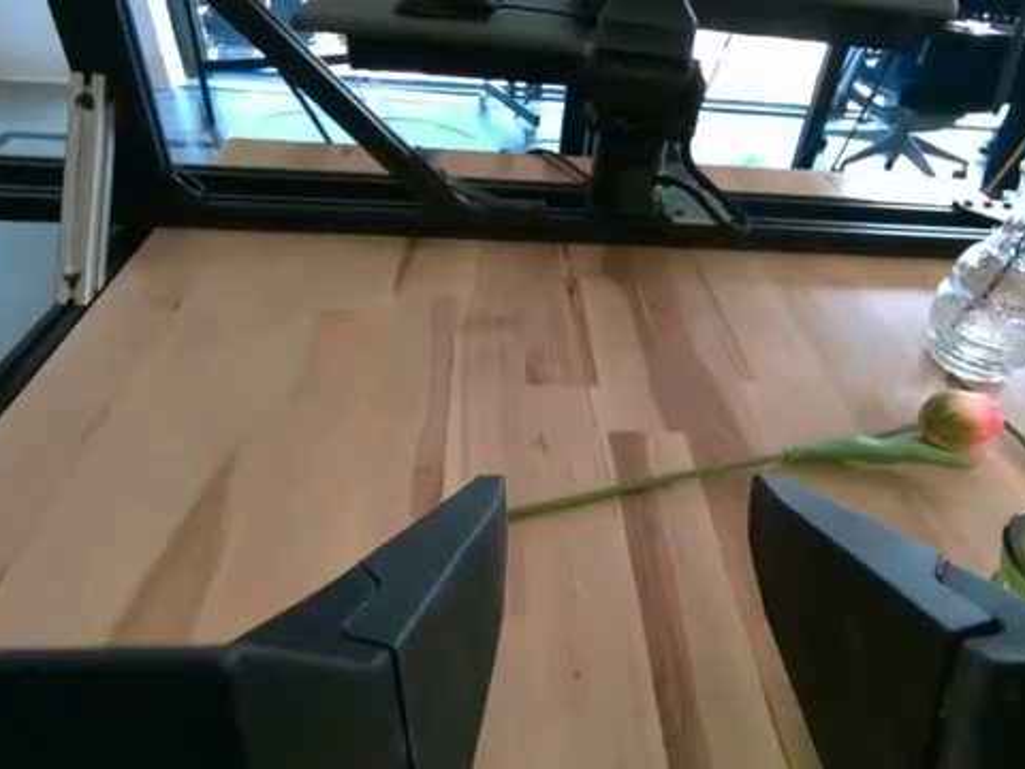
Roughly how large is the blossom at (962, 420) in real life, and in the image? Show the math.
Actual span ≈ 4.5 cm
Edge pixels: (919, 420), (1002, 420)
Span in the image = 1002 - 919 = 83 px
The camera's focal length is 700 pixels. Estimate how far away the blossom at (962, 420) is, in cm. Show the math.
Depth = focal length * actual span / span in the image = 700 * 4.5 / 83 = 38.0 cm
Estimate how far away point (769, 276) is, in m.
0.545
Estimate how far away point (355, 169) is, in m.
0.602
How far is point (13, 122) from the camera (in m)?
2.827
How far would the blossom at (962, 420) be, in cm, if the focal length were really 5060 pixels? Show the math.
Depth = focal length * actual span / span in the image = 5060 * 4.5 / 83 = 274.3 cm
